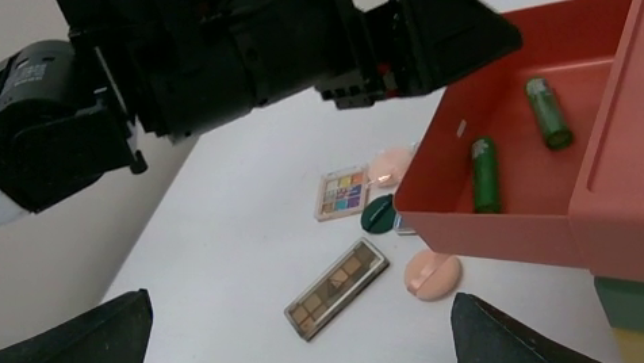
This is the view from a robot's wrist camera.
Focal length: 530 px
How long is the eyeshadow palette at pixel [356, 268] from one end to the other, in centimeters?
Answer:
Approximately 12.8 cm.
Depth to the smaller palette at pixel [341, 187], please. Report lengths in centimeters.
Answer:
Roughly 69.3 cm.
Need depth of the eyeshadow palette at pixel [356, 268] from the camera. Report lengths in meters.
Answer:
The eyeshadow palette at pixel [356, 268] sits about 0.604 m away.
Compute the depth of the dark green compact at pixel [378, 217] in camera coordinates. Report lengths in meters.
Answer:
About 0.628 m from the camera.
